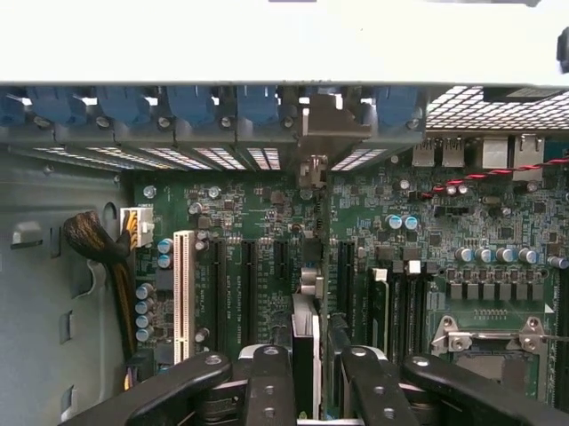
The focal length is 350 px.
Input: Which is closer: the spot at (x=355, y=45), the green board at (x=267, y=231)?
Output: The nearer one is the spot at (x=355, y=45).
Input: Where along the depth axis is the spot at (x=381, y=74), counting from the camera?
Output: Somewhere near 2.9 in.
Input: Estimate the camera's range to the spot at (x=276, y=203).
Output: Approximately 8.8 in.
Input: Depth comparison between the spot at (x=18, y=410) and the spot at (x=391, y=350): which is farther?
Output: I think the spot at (x=391, y=350).
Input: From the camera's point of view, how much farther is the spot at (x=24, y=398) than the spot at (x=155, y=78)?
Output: Around 2.7 in, I think.
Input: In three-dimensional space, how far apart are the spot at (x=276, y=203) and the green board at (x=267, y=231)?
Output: Straight line: 0.7 in.
